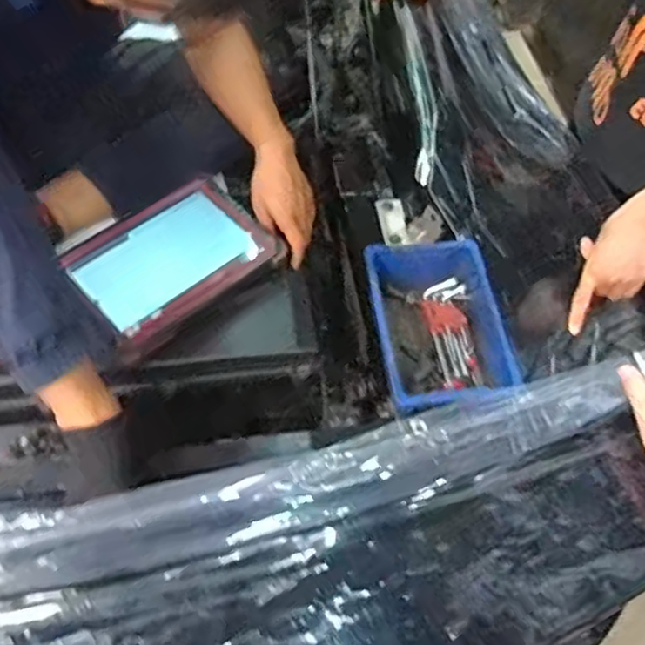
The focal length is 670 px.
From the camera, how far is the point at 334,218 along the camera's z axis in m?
1.09

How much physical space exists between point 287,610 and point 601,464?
334 millimetres

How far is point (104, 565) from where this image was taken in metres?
0.59

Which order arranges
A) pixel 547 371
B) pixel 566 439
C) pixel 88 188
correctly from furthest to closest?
1. pixel 88 188
2. pixel 547 371
3. pixel 566 439

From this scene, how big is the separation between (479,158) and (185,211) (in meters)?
0.43

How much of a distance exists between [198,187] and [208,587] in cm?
56.3

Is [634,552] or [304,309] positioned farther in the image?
[304,309]

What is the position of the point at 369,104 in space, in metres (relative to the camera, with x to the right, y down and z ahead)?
(0.086, -0.398, 1.232)

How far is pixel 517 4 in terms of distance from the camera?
237.4cm

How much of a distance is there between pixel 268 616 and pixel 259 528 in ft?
0.28

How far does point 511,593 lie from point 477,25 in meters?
0.96

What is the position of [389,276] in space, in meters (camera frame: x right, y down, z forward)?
(0.089, -0.061, 0.894)

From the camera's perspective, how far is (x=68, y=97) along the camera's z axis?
2.997 feet

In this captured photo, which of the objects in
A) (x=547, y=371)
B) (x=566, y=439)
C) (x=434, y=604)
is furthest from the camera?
(x=547, y=371)

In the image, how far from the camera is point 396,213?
1.01 metres

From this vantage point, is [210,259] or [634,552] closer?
[634,552]

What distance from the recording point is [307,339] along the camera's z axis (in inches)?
35.41

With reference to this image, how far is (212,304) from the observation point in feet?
2.86

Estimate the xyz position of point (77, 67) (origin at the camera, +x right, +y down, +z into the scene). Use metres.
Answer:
(-0.333, -0.347, 0.914)

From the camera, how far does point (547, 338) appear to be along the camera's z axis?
2.914 ft

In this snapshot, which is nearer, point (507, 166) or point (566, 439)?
point (566, 439)

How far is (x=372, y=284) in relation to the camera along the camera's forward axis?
86.6 cm

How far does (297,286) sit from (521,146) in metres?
0.43
